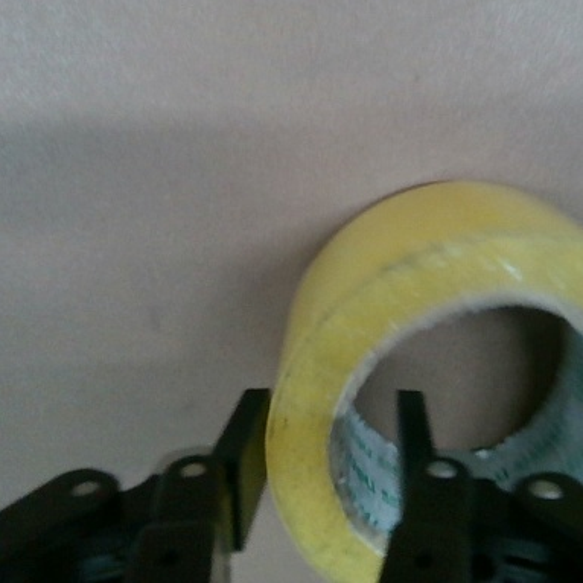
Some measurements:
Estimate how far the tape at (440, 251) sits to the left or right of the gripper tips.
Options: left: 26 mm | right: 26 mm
right: 26 mm

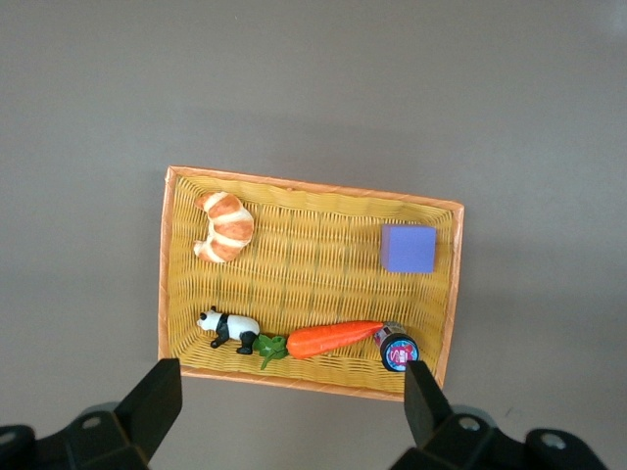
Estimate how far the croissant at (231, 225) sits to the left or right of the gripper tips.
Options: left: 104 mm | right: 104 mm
left: 104 mm

